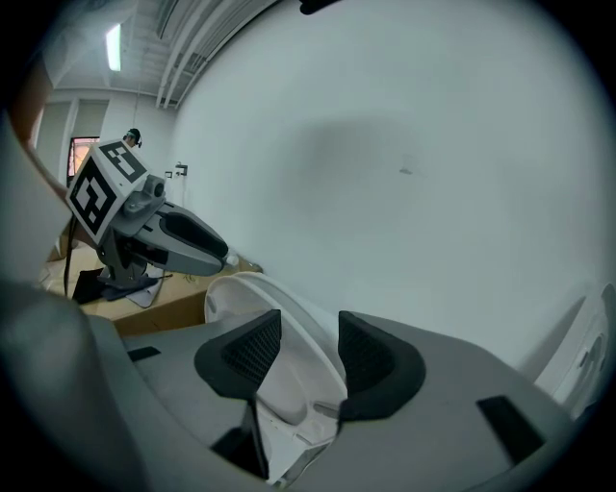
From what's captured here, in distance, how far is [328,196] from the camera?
1.219 feet

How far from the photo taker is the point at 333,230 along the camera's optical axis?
0.376 metres

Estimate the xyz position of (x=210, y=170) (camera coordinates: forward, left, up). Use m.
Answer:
(0.769, 0.632, 0.460)

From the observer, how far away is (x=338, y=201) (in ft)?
1.180

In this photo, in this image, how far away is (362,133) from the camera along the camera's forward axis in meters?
0.299

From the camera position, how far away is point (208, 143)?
2.575 ft

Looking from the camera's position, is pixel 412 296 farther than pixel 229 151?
No

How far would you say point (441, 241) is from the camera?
0.809ft

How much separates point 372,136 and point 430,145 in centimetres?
13.7

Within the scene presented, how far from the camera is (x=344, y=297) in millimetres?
382

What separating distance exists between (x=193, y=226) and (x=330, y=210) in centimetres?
30.3

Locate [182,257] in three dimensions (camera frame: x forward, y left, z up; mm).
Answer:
(119, 128, -15)

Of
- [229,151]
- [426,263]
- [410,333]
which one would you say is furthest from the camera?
[229,151]

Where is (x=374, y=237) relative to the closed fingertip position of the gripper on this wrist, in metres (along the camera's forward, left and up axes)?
(0.217, -0.160, 0.064)

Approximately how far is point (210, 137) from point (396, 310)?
1.357 meters

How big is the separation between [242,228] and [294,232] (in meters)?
0.294

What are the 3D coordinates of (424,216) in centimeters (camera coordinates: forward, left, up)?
(26.0, -24.6, 5.5)

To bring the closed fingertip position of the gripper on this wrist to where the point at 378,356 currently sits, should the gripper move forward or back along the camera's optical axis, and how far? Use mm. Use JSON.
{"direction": "back", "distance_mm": 54}

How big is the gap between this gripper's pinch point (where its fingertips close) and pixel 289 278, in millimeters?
386

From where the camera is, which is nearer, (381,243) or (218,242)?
(218,242)

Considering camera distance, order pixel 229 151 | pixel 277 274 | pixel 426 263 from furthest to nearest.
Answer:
pixel 229 151, pixel 277 274, pixel 426 263

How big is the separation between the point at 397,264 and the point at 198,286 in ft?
1.860

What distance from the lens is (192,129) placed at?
3.435ft

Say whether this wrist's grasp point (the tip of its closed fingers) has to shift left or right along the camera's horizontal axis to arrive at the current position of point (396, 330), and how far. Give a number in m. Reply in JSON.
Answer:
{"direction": "right", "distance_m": 0.050}

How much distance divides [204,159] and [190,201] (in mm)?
426

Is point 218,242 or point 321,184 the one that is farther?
point 321,184

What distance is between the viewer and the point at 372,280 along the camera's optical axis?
336mm
